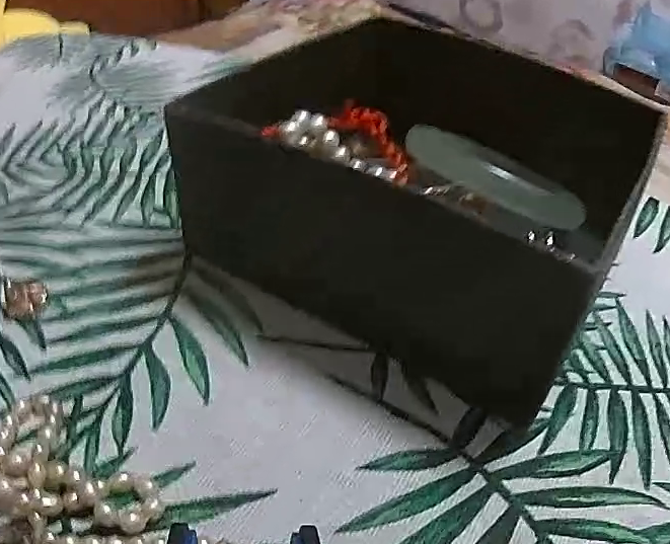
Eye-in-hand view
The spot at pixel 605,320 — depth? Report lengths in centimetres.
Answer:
20.2 centimetres
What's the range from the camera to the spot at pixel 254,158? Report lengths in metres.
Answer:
0.167 metres
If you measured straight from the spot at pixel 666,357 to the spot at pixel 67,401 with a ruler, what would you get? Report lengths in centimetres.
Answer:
19.1 centimetres
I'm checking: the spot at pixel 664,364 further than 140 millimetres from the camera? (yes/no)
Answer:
yes
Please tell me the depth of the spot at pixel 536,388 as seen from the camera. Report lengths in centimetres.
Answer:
15.1 centimetres
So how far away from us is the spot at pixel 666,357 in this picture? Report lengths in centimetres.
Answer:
19.1 centimetres
